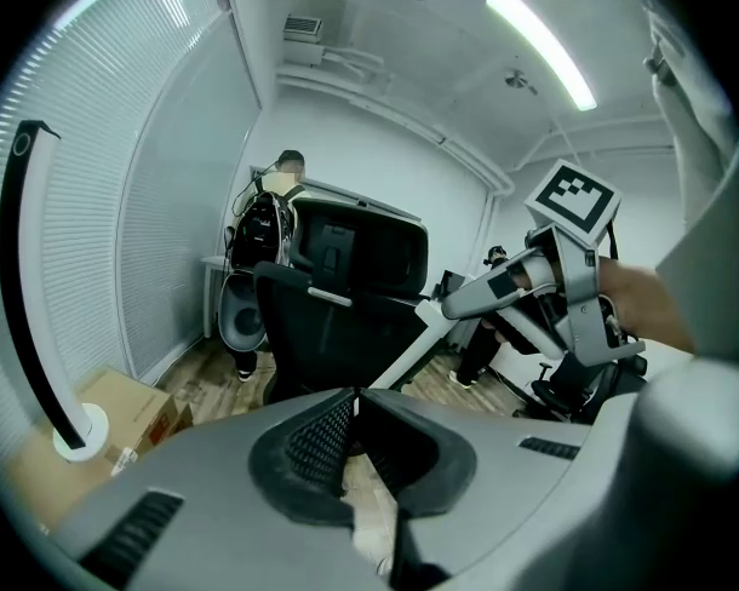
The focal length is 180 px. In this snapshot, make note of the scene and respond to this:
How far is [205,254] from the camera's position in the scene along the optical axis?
129.7 centimetres

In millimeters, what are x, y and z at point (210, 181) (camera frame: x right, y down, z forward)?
(-1274, -941, 1041)

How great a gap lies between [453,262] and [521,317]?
2908mm

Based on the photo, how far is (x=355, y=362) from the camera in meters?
0.459

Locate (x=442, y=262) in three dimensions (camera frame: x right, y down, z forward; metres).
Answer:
(1.114, -0.508, 2.670)

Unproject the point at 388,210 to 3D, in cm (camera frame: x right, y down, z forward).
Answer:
(25.1, -112.0, 227.2)

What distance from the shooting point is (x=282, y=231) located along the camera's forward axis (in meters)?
0.844

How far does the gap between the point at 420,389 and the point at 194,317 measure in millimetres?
2327

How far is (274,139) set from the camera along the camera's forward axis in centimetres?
159.8

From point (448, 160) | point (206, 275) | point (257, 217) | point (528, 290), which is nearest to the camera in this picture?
point (528, 290)

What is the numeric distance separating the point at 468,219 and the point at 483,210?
42.8 centimetres

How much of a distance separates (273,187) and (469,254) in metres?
2.910

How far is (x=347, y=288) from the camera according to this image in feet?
1.051

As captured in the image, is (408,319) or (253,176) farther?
(253,176)

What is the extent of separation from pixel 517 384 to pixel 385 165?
3.525 meters

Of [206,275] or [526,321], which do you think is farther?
[206,275]

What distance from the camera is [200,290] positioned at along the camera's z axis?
1.314 metres

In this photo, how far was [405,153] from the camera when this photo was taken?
6.801 feet

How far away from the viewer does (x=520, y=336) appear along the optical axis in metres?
0.153

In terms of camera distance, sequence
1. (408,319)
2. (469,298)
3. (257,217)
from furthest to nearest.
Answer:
(257,217) > (408,319) > (469,298)

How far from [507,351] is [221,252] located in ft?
12.921

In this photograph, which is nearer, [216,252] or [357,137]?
[216,252]

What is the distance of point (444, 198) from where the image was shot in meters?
2.403
